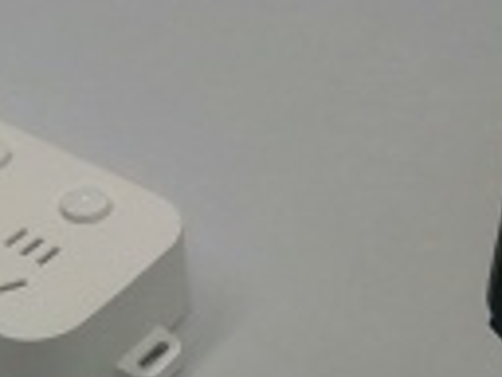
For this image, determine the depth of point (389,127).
33.9 cm.

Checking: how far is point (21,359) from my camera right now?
20.9 cm.

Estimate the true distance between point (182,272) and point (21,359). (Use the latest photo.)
5.6 cm.

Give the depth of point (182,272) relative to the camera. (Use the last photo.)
24.5 cm.

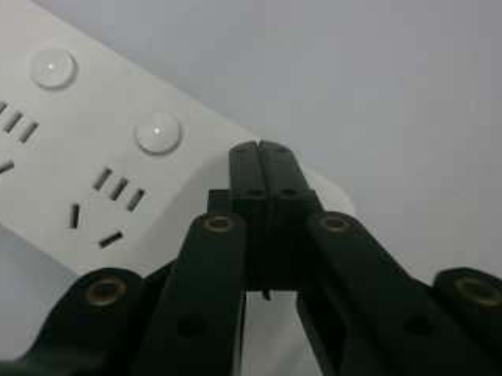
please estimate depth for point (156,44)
15.0 cm.

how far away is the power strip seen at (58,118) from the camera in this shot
11.0 cm.

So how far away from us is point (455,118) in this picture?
15.7 cm.

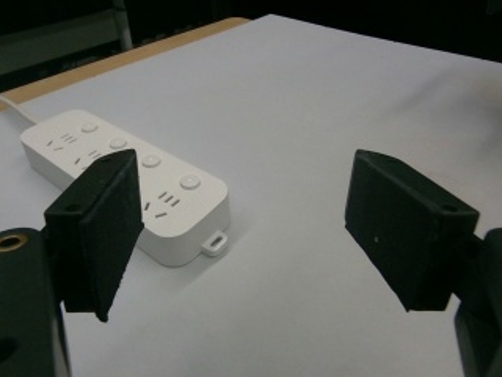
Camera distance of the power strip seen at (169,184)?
25.0 cm.

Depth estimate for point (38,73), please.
184.3 cm.

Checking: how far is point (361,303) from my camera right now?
21.8 cm.

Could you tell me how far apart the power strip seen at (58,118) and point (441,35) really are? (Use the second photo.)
17.0 cm.

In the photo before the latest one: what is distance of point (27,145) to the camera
10.8 cm.

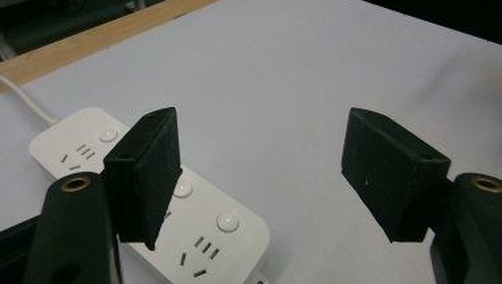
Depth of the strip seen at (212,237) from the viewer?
18.8 cm.

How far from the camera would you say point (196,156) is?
26.7 cm.

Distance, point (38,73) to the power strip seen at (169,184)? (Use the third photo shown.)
207.6 cm.

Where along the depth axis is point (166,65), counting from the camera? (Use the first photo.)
37.4 cm.

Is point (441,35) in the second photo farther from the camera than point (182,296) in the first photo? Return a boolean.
False

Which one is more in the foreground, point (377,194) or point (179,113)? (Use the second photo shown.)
Point (179,113).

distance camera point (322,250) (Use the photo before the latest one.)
24.8 cm.

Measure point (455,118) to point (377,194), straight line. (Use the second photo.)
5.3 cm.

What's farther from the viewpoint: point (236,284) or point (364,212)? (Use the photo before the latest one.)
Point (236,284).

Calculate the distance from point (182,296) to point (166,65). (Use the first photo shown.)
15.3 cm.

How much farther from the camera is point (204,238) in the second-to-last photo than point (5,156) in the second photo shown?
13.2 cm.

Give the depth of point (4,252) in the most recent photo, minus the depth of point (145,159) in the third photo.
-20.6 cm.

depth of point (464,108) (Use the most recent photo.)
33.5 cm.

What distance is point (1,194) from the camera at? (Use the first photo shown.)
25.1 cm.

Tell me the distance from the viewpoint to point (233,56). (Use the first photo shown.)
38.2 cm.

